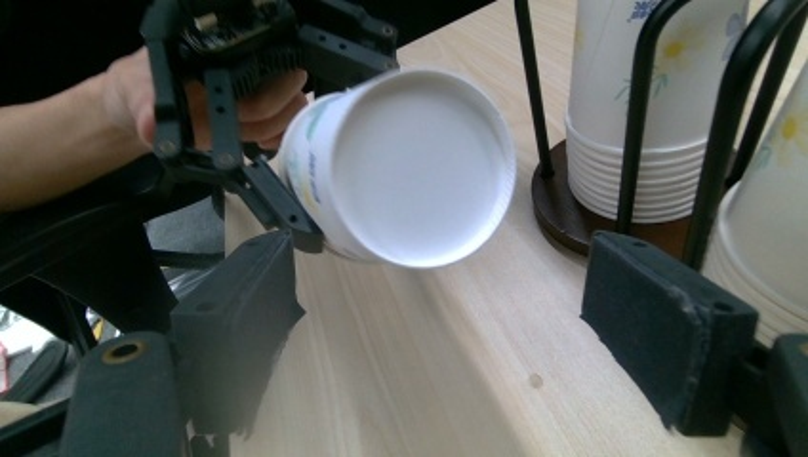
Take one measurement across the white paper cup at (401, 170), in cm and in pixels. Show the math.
Physical size: about 5.1 cm
Endpoints: (369, 82), (437, 266)
Apparent size = sqrt((437 - 369)^2 + (266 - 82)^2) = 196 px
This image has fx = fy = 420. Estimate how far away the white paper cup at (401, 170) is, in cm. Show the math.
Depth = focal length * physical size / apparent size = 420 * 5.1 / 196 = 10.9 cm
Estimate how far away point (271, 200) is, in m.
0.151
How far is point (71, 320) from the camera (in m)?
1.115
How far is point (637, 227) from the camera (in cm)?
20.4
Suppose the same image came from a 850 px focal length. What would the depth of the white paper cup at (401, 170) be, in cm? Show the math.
Depth = focal length * physical size / apparent size = 850 * 5.1 / 196 = 22.1 cm
